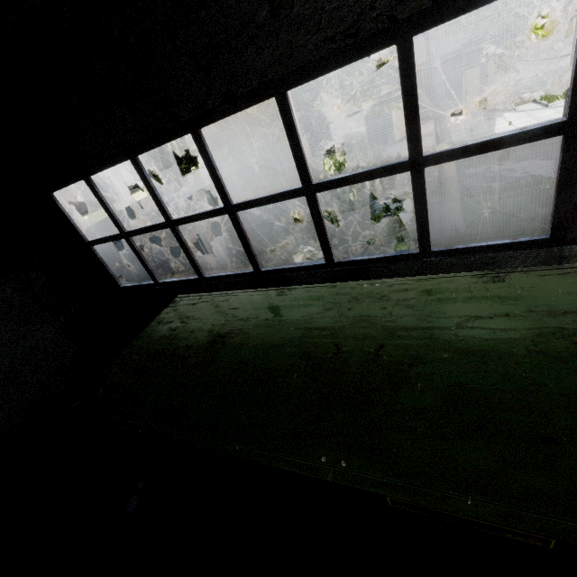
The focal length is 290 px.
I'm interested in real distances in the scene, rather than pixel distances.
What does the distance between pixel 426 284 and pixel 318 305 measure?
1082 millimetres

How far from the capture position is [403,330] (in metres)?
2.41

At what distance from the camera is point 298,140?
348cm

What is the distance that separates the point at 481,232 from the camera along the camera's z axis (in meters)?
8.68

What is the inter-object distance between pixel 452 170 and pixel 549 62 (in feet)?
58.8

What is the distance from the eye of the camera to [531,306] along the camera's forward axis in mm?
2186

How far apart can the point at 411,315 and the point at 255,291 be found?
199 centimetres

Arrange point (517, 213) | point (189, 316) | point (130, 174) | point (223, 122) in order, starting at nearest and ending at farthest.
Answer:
point (189, 316) < point (517, 213) < point (223, 122) < point (130, 174)

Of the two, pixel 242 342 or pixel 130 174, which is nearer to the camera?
pixel 242 342

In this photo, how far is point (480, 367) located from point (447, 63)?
44.4 m

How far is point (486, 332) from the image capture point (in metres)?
2.13

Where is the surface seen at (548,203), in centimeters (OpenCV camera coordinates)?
(766, -251, 850)

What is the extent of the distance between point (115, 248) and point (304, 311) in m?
11.2

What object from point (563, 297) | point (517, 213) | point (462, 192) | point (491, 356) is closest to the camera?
point (491, 356)

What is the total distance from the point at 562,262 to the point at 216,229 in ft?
34.2

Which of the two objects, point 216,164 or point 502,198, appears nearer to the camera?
point 216,164

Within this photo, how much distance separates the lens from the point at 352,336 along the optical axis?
2.55m

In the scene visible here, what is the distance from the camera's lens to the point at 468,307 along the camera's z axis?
238 centimetres

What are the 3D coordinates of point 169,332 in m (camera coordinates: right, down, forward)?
(-1.52, 0.56, 3.68)

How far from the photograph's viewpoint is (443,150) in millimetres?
3082

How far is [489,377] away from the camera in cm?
185

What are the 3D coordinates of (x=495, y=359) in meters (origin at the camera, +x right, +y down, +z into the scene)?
(1.39, 0.48, 1.94)

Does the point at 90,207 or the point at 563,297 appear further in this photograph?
the point at 90,207
